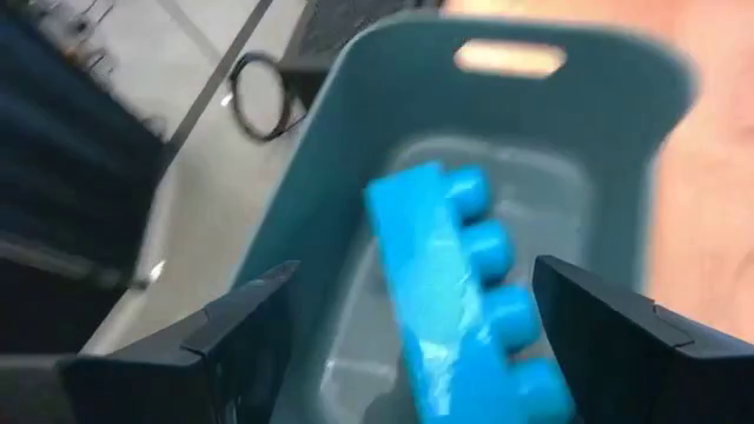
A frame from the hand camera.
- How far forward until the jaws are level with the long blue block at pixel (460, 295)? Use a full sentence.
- To be level with the long blue block at pixel (460, 295), the gripper must still advance 1.3 in.
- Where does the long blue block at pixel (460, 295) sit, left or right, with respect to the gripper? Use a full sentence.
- To center on the long blue block at pixel (460, 295), the arm must translate right.
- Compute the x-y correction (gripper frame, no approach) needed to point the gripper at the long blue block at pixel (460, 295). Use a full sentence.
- To line the gripper up with the long blue block at pixel (460, 295) in its own frame, it should move 0.8 in to the right and 1.0 in down.
